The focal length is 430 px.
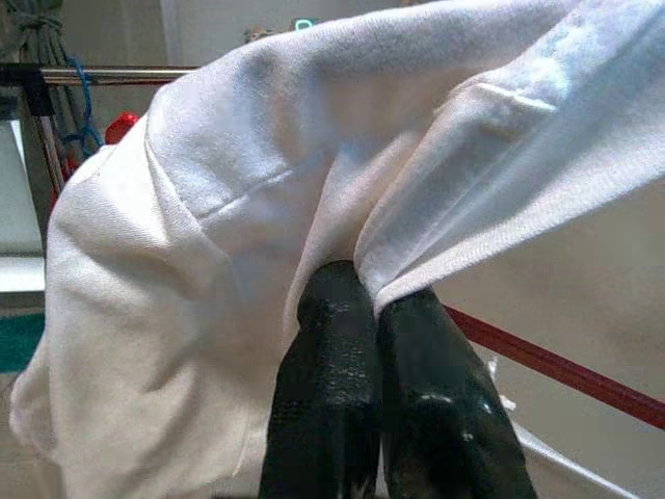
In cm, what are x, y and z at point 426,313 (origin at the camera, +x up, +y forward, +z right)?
(-1.0, 6.5, 1.4)

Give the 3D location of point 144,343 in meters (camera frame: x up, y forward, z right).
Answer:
(-0.025, 0.115, -0.052)

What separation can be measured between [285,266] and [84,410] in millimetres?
84

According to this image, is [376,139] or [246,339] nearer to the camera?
[376,139]

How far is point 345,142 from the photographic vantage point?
3.16 inches

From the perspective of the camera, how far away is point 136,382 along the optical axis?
122mm

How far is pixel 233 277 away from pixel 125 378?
0.051m

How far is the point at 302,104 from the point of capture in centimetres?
7.7

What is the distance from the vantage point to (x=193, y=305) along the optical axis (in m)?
0.108

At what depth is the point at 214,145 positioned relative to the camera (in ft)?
0.281

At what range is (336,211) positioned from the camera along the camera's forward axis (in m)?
0.081

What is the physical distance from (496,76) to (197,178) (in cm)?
6.0

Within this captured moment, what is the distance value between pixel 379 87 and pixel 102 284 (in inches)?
3.35

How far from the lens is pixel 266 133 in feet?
0.270

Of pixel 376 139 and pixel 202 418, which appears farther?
pixel 202 418

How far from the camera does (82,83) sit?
0.490 metres

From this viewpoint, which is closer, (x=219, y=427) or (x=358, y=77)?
(x=358, y=77)

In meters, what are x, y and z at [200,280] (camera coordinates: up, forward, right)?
(-0.007, 0.103, -0.033)

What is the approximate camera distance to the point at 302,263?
3.41 inches

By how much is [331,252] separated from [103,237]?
5.8 centimetres

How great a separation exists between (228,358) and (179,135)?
0.064 meters

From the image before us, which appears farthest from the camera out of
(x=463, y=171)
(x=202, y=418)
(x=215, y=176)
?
(x=202, y=418)

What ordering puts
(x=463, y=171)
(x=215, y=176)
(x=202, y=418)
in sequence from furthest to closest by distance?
(x=202, y=418), (x=215, y=176), (x=463, y=171)
